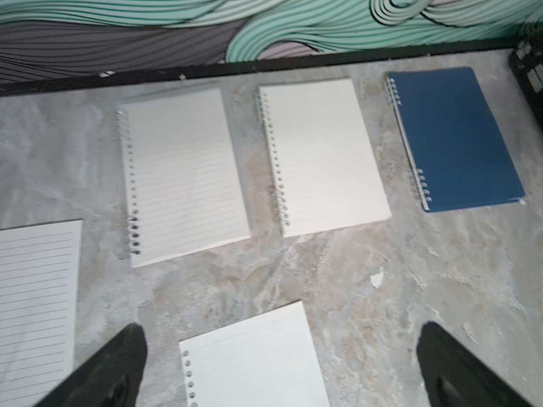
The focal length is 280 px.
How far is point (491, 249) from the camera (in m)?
0.362
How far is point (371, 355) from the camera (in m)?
0.314
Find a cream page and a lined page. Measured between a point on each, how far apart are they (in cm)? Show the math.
Cream page: at (254, 368), depth ≈ 30.5 cm
Lined page: at (7, 309), depth ≈ 31.2 cm
Gap across the image ≈ 28.7 cm
Depth gap = 31.2 − 30.5 = 0.7 cm
Straight-line distance = √(gap across the image² + depth gap²) = √(28.7² + 0.7²) = 28.7 cm
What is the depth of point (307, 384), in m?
0.302
